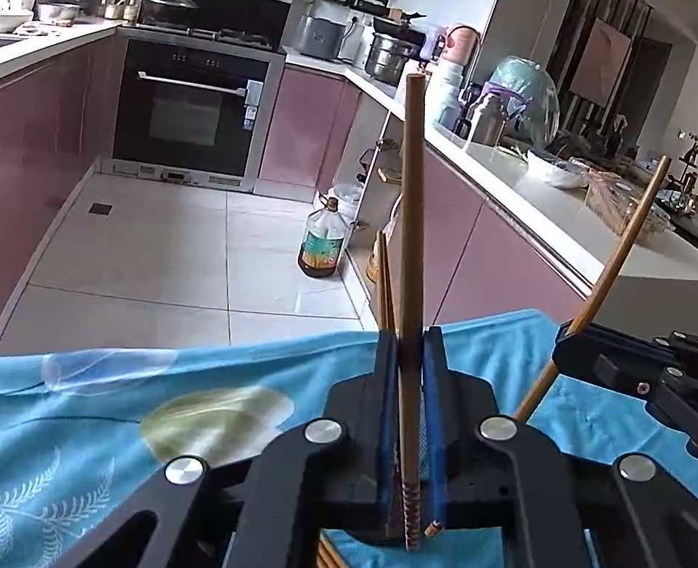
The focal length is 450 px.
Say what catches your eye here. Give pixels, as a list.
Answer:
- brown wooden chopstick (412, 223)

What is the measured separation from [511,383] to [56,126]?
5.706 ft

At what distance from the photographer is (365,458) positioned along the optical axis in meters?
0.082

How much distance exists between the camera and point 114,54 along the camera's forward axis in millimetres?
1841

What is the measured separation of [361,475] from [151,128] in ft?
8.083

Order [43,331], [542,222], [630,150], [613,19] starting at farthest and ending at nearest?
[613,19] → [630,150] → [43,331] → [542,222]

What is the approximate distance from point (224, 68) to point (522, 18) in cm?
145.5

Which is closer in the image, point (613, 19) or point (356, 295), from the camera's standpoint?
point (356, 295)

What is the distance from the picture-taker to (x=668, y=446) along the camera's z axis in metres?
0.439

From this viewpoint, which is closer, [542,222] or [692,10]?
[542,222]

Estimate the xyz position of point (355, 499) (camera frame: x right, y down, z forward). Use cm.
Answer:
(0.0, 3.8, 7.4)

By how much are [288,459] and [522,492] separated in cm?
4.1

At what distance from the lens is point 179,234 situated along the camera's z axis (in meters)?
1.962

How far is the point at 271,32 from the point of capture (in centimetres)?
233.0

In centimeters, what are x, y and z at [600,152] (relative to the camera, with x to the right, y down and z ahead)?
(153.7, -78.3, 237.7)

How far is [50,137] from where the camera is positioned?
53.05 inches

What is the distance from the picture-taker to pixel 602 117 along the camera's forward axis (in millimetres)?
3413

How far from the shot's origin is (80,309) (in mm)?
1375
